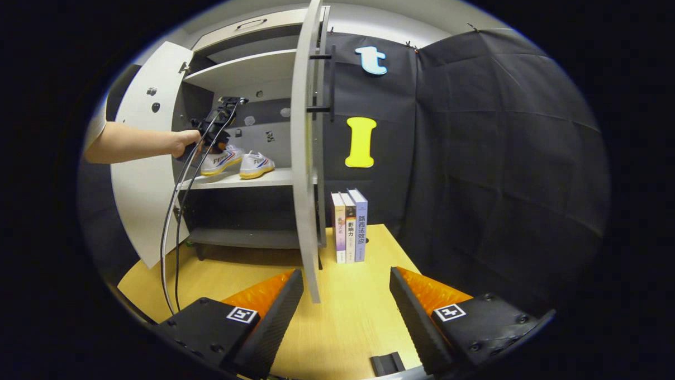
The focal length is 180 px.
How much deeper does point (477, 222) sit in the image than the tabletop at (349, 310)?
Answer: about 254 millimetres
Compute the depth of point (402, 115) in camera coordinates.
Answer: about 916 millimetres
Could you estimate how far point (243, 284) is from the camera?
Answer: about 413 millimetres
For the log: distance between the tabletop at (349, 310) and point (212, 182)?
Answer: about 542 millimetres
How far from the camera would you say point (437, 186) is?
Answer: about 851 millimetres
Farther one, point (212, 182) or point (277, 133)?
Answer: point (277, 133)
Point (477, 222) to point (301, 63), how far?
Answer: about 863 millimetres
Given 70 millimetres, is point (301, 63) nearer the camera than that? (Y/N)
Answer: N
